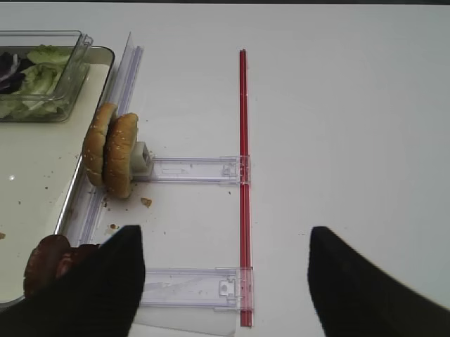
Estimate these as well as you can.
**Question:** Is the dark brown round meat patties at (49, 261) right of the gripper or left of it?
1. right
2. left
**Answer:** 2

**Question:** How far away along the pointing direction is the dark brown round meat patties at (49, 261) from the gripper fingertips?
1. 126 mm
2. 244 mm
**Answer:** 1

